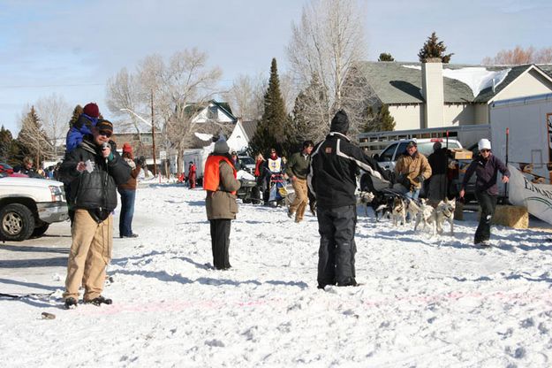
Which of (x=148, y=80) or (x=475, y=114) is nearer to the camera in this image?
(x=475, y=114)

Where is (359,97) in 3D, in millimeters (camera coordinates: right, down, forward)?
(5707, -5919, 43156)

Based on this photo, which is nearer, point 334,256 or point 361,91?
point 334,256

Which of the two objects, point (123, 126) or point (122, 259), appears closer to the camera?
point (122, 259)

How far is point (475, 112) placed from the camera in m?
44.1

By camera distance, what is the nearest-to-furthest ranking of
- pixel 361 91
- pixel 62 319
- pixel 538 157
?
pixel 62 319
pixel 538 157
pixel 361 91

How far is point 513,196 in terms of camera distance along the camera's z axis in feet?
44.1

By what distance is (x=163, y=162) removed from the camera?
71188 millimetres

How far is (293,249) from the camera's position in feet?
34.1

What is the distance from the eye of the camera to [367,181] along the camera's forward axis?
15789mm

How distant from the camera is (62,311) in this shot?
20.8 ft

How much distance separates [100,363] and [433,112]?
40481mm

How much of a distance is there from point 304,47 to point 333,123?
3857 cm

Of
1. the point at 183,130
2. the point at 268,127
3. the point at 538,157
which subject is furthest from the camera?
the point at 183,130

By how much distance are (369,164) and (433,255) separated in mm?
3901

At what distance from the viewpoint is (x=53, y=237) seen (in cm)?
1359

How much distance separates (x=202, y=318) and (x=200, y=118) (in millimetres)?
66232

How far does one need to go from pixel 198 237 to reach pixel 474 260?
200 inches

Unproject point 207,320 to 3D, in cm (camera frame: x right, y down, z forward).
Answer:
(-62, 125, 575)

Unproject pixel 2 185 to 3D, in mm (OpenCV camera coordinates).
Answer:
(-5441, 26, 12477)

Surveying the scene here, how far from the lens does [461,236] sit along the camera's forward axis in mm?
11805

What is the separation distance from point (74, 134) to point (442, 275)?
4.82 m

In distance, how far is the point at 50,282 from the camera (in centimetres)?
827
